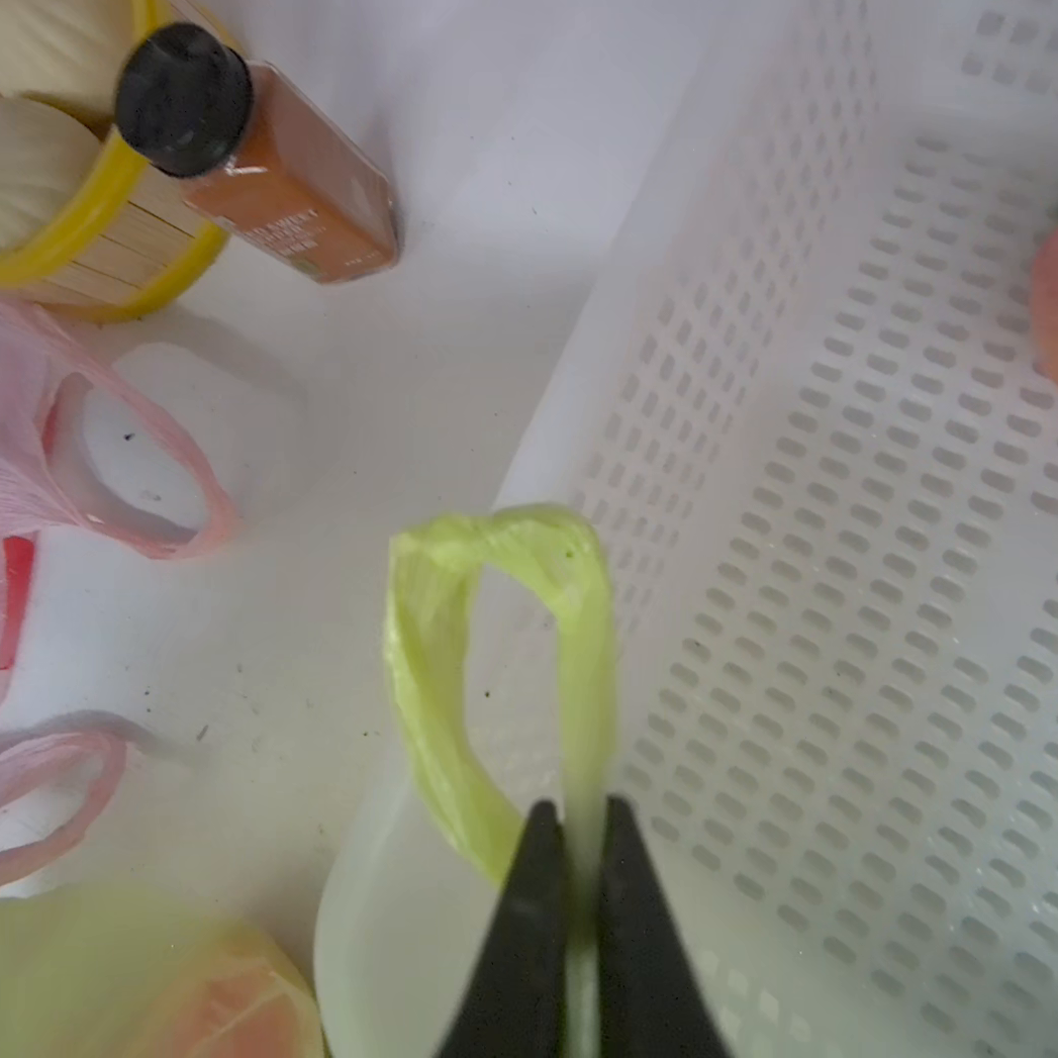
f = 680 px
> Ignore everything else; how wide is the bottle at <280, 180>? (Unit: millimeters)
Roughly 52 millimeters.
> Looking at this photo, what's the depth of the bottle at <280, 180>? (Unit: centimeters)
Roughly 23.3 centimeters.
